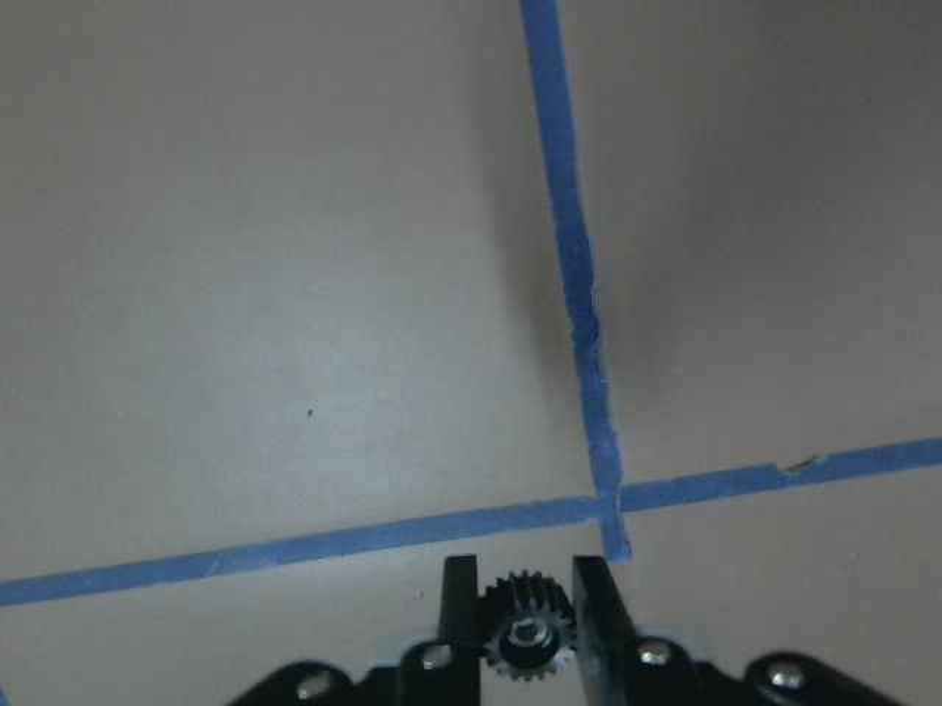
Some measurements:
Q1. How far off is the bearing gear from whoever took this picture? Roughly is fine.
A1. approx. 14 centimetres

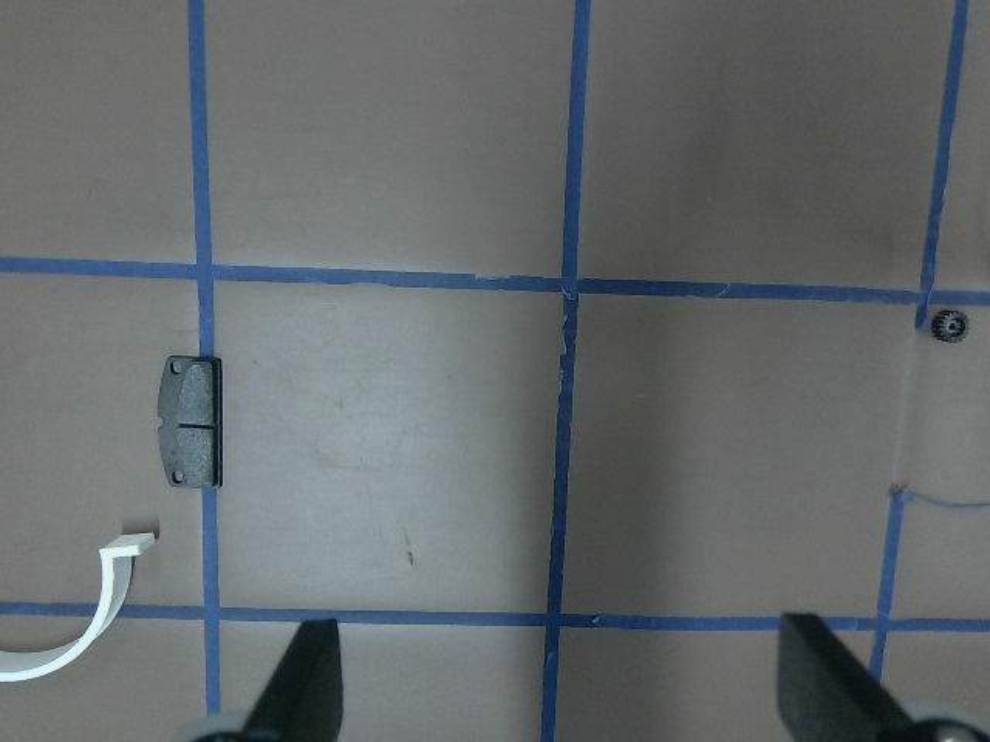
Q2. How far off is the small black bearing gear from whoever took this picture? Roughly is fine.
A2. approx. 49 centimetres

